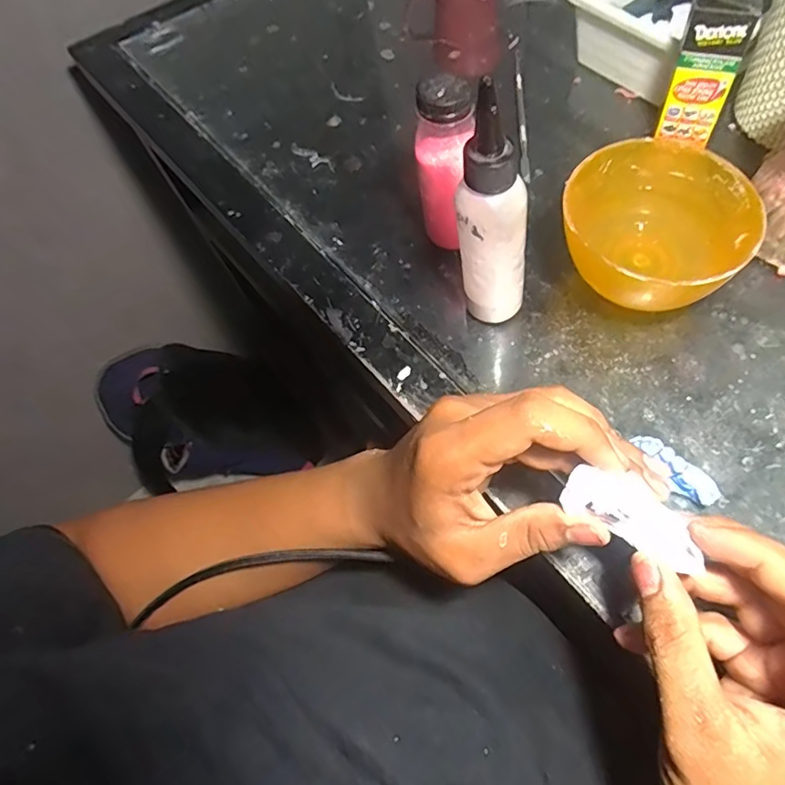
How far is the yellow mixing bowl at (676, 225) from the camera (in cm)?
33.9
